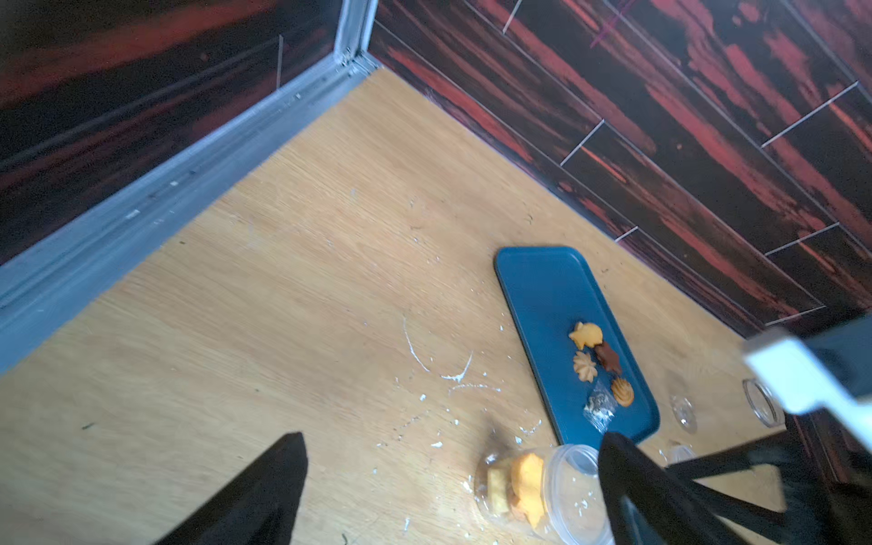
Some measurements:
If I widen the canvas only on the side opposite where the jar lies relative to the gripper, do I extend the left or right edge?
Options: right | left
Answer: left
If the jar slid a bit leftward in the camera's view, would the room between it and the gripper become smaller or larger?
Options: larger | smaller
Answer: smaller
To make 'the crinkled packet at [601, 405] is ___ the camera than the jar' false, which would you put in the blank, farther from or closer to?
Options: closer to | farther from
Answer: closer to
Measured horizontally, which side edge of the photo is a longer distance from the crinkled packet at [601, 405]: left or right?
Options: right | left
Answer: left
